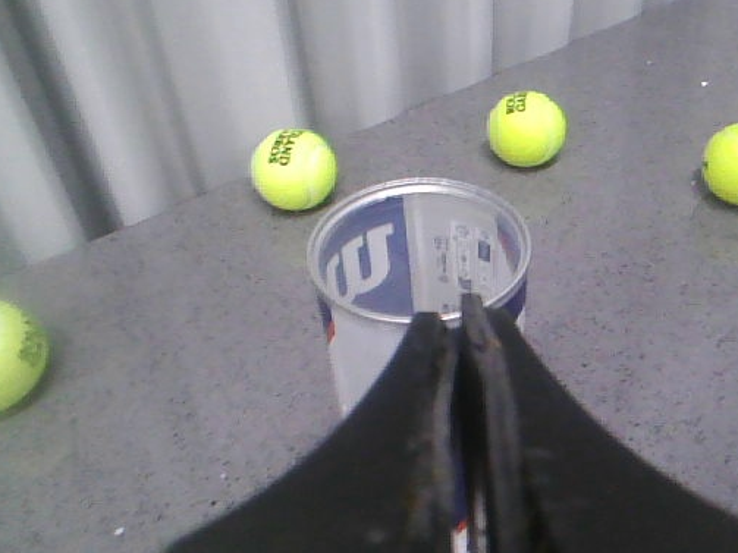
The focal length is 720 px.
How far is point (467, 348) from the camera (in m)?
0.111
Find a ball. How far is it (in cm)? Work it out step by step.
Location: (294, 167)
Opposite edges: (251, 170), (336, 170)
Size in pixels = 336 - 251 = 85 px
Real size ≈ 6.6 cm
Distance = focal length * real size / size in pixels = 720 * 6.6 / 85 = 55.9 cm
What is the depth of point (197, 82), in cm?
61.3
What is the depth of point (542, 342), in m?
0.476
